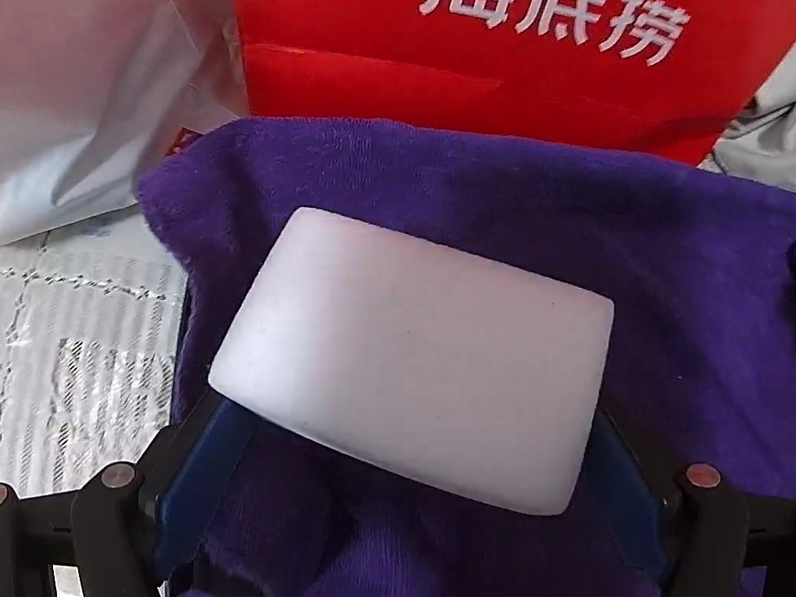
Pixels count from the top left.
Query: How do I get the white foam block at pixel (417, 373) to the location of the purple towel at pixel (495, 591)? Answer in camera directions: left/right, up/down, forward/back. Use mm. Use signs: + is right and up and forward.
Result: [26, -86, 35]
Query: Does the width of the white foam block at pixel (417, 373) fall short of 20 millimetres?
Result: No
